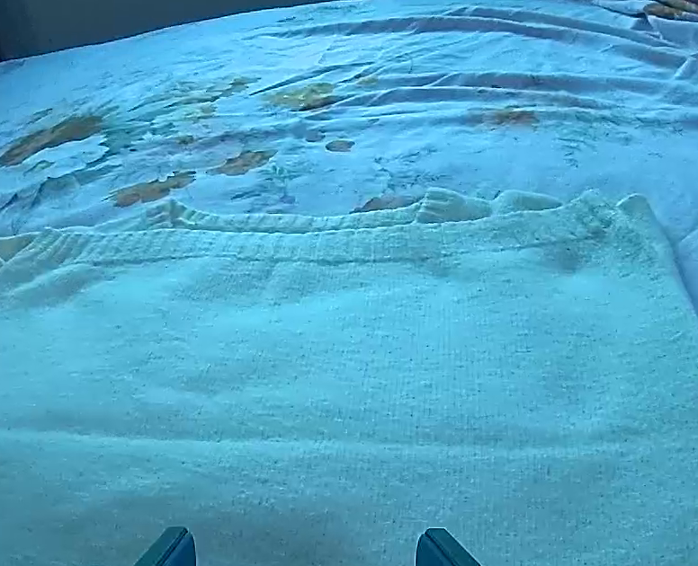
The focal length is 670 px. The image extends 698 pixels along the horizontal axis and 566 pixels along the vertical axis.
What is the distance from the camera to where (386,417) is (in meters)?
0.236

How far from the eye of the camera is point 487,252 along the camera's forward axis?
0.330 m

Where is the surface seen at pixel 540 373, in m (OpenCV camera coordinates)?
(0.073, 0.033, 0.249)

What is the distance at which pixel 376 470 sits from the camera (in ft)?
0.703

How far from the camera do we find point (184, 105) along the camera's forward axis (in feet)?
2.088

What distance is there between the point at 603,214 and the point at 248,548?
0.803ft

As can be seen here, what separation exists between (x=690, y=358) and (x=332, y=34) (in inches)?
27.79

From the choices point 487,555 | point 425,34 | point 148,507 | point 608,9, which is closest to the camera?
point 487,555

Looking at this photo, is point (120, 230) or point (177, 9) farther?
point (177, 9)

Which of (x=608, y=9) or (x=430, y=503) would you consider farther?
(x=608, y=9)

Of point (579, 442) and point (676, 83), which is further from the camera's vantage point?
point (676, 83)

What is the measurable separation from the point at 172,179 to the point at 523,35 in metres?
0.478

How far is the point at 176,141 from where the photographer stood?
54.0 centimetres

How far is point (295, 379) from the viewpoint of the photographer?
0.260 m

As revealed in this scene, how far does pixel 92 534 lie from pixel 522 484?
0.143 m

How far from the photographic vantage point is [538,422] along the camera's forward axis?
226mm

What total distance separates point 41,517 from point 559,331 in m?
0.214

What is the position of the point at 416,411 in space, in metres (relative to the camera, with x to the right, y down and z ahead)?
(0.025, 0.046, 0.238)

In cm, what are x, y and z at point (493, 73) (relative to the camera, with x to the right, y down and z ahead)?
(13.1, -19.3, 58.3)

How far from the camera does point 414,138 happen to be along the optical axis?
0.477 meters

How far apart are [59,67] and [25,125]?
1.247 ft

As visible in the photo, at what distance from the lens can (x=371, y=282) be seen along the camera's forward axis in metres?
0.323

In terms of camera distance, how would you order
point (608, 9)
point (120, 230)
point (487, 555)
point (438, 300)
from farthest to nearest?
point (608, 9)
point (120, 230)
point (438, 300)
point (487, 555)
